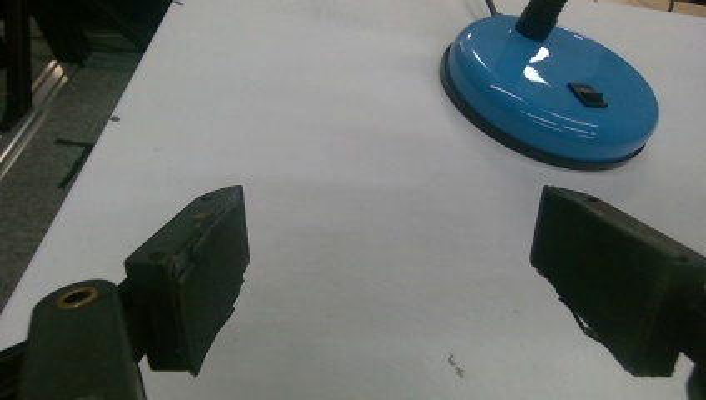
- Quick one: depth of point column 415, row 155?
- Looks like 0.200m.
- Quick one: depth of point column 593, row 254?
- Looks like 0.082m.
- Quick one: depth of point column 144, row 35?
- Looks like 1.152m.
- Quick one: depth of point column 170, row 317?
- Looks like 0.063m.
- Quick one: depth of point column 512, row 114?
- Looks like 0.207m.
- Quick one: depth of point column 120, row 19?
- Looks like 1.102m.
